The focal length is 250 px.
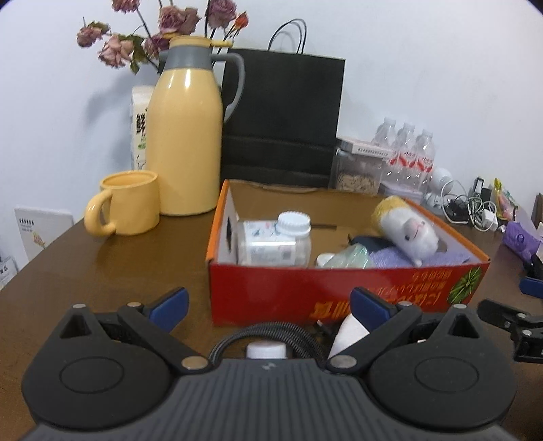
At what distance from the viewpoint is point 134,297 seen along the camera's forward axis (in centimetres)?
22.4

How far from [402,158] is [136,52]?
66.3cm

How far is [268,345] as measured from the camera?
16.9cm

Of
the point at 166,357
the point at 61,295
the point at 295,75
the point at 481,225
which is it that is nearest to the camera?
the point at 166,357

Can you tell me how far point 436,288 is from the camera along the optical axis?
217 millimetres

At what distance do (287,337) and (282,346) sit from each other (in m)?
0.01

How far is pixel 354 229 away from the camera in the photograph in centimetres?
42.8

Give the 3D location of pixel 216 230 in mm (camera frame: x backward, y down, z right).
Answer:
(-221, 4, -47)

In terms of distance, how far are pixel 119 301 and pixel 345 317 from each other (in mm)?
220

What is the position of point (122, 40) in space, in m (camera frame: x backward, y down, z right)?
(-0.316, -0.345, -0.275)

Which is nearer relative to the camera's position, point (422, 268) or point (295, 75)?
point (422, 268)

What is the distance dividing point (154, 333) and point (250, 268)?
11.1 cm

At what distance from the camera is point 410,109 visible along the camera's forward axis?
557 millimetres

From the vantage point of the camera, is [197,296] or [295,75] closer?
[197,296]

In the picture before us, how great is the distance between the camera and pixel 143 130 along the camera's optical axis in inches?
16.58

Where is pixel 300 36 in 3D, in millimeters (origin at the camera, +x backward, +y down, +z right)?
(-462, -436, 71)

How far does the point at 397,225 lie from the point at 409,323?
0.755ft

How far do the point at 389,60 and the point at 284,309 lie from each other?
0.66 meters

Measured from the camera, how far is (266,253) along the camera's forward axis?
274mm

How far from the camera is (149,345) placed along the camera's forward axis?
0.07 metres

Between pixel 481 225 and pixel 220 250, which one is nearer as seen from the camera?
pixel 220 250

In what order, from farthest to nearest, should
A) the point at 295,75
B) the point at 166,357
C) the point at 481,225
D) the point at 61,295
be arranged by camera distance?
the point at 481,225
the point at 295,75
the point at 61,295
the point at 166,357

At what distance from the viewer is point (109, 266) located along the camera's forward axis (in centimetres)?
25.9
